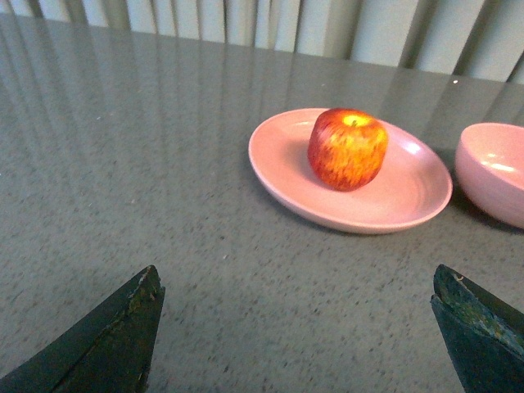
[request] Tell me the sideways offset of the bowl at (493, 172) relative to the end effector. Use a full sentence.
[reply] Centering the tool tip on the bowl calls for a sideways translation of 18.1 centimetres right.
[request] Tell me how much farther the gripper must advance to line up with the plate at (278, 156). Use a full sentence.
[reply] Depth-wise, along the approach, the plate lies in front of the fingers by 24.0 centimetres.
[request] side-to-side offset of the apple from fingertips
Use a full sentence.
[reply] In the left-right direction, the apple is displaced from the claw by 6.3 centimetres right.
[request] By how much should the gripper move forward to bring its tips level with the bowl? Use a full sentence.
[reply] Moving straight along its axis, the tool tip reaches the level of the bowl after 16.3 centimetres.
[request] How far ahead along the tool axis is the apple from the TCP? Use a full sentence.
[reply] Projected onto the approach axis, the distance from the fingertips to the apple comes to 17.8 centimetres.
